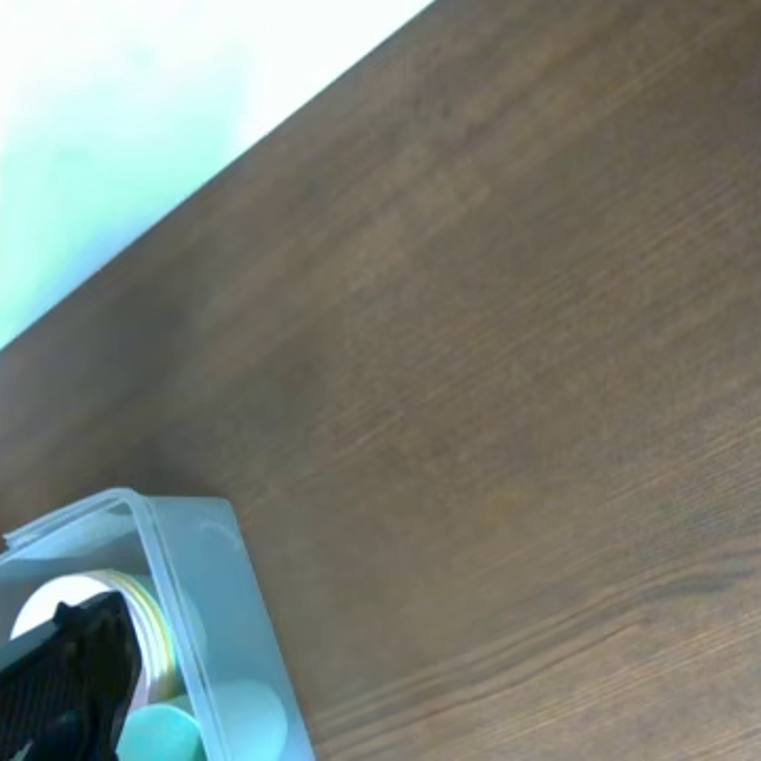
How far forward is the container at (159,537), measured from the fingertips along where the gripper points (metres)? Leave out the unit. 0.25
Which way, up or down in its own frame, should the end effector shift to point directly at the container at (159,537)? down
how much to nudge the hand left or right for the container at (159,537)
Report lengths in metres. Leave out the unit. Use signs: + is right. -0.18
